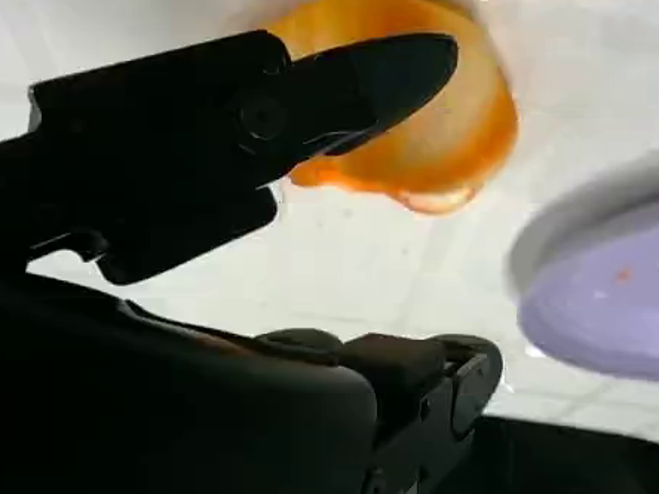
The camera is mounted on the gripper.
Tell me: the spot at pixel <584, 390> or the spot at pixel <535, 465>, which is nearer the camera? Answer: spot at pixel <584, 390>
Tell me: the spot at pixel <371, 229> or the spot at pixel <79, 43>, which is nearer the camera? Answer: spot at pixel <79, 43>
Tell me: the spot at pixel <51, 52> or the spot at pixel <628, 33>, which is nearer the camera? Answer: spot at pixel <628, 33>
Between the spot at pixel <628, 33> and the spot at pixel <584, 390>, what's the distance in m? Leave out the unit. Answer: 0.341
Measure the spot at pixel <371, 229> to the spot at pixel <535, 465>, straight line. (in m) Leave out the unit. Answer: 0.520
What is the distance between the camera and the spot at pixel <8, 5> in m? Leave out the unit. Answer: 0.208
